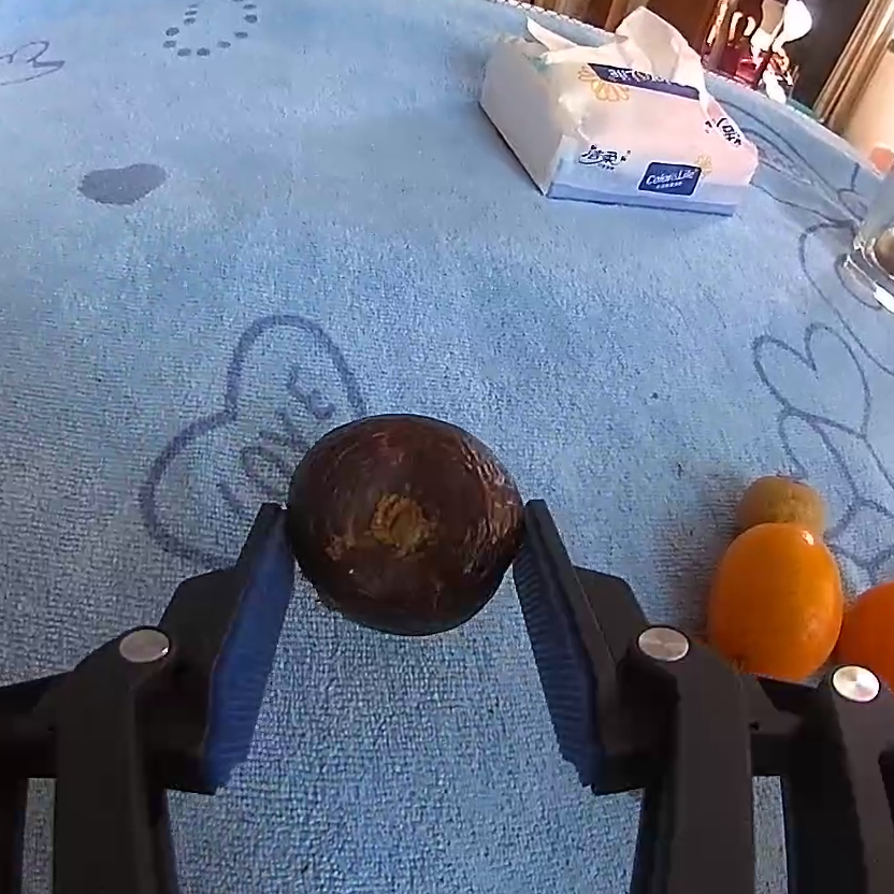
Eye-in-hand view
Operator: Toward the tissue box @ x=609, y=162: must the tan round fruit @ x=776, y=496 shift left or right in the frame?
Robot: Left.
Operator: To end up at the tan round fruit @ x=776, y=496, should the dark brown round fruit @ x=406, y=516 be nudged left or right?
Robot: Right.
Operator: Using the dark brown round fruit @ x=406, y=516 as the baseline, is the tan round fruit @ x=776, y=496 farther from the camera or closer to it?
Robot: Farther.
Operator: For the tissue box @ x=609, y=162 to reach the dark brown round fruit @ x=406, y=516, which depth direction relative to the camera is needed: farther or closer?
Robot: Closer.
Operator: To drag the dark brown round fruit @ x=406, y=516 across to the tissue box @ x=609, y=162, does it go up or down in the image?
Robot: Up.
